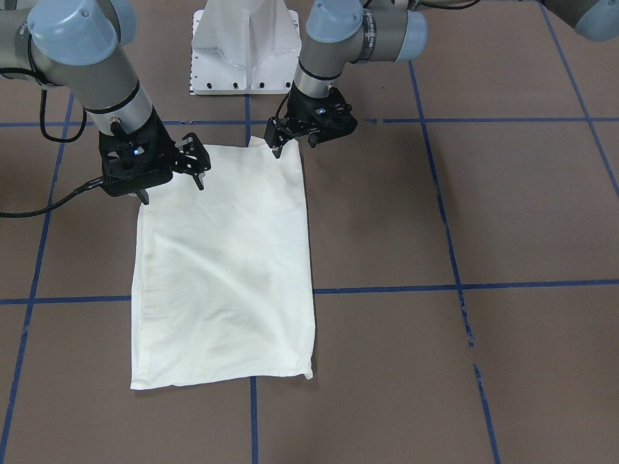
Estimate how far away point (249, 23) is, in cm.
92.1
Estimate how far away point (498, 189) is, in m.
0.960
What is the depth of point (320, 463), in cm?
72.3
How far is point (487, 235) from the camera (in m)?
0.913
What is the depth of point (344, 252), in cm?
87.9
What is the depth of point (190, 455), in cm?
71.9
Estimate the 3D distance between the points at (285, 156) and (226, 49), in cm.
31.6
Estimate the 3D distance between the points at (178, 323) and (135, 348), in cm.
8.3
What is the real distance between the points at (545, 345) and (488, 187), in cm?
34.0
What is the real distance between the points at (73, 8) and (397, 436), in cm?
75.6
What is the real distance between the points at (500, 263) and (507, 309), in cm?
9.5
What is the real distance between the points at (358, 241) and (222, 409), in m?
0.402
